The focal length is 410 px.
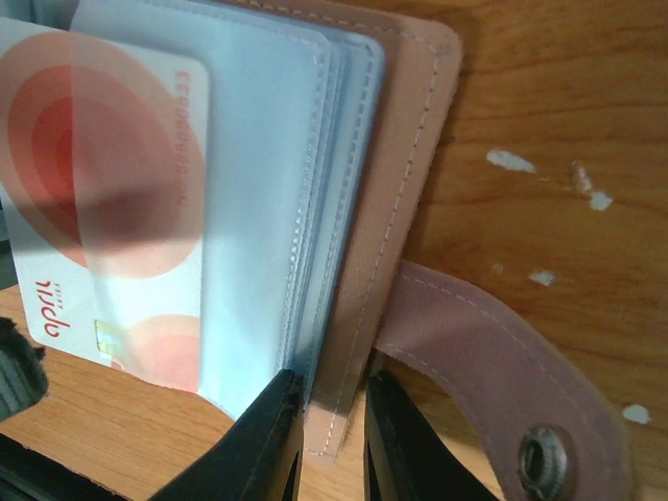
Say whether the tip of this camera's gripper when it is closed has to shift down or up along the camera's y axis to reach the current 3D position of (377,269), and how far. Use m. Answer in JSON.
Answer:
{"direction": "up", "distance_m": 0.028}

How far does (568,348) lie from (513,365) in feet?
0.036

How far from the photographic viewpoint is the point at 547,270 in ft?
0.232

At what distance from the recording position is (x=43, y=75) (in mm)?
84

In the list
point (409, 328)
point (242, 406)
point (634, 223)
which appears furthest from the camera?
point (242, 406)

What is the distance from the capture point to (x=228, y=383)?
0.345ft

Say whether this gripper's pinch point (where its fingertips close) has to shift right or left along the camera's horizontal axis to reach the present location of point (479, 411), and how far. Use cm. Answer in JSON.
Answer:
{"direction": "right", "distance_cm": 2.7}

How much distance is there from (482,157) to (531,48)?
0.68 inches

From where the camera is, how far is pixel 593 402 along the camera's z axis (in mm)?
66

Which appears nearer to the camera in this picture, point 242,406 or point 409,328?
point 409,328

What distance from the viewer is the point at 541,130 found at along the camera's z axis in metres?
0.064

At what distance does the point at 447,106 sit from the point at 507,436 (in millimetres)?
59

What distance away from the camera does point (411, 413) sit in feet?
0.229

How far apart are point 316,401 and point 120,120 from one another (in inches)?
2.99

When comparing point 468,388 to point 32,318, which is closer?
point 468,388

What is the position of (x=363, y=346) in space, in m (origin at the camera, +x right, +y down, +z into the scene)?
(0.006, 0.021, 0.087)

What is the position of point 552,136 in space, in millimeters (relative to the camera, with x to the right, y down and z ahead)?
(34, -18, 64)

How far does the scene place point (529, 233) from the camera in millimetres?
70

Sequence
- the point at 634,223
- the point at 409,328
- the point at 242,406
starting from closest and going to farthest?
the point at 634,223 < the point at 409,328 < the point at 242,406

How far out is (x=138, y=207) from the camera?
9.1 cm

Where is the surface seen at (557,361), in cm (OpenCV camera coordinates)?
(3.9, 1.9, 7.0)

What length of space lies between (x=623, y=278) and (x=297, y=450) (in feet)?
0.244

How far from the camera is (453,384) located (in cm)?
8.1

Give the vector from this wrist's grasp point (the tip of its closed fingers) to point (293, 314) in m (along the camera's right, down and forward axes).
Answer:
(-0.010, -0.018, -0.008)

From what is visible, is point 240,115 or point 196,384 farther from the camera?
point 196,384

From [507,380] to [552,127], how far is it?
0.144 ft

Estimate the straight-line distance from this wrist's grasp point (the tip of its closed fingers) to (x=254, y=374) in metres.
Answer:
0.021
